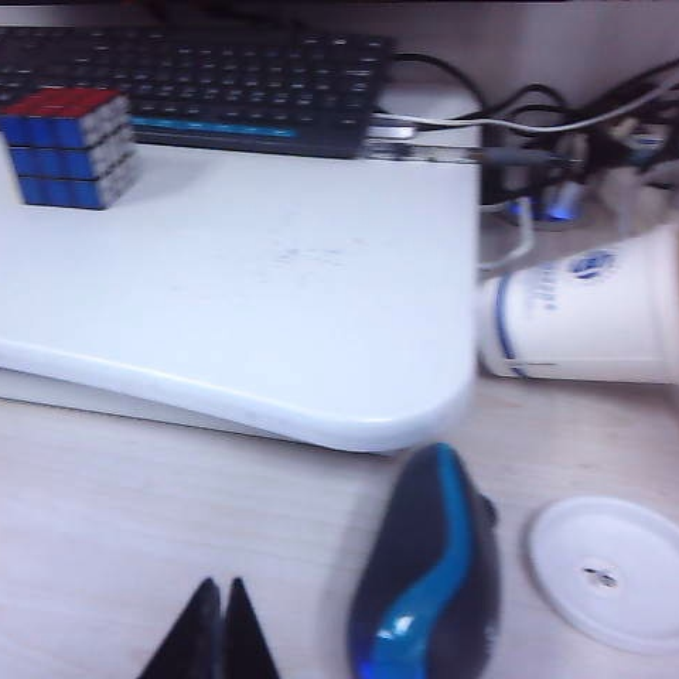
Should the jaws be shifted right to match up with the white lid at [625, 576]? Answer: Yep.
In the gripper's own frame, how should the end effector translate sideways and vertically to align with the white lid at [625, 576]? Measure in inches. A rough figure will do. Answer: 5 in right, then 5 in down.
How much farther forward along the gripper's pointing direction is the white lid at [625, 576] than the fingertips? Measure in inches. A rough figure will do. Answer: 4 in.
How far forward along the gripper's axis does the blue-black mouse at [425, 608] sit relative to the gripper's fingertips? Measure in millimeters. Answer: 56 mm.
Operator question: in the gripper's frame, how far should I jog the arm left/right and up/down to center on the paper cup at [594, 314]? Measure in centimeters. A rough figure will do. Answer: 14 cm right, then 6 cm down.
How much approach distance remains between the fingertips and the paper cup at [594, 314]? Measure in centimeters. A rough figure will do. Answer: 19 cm.
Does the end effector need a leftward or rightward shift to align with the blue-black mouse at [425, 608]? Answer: Right.
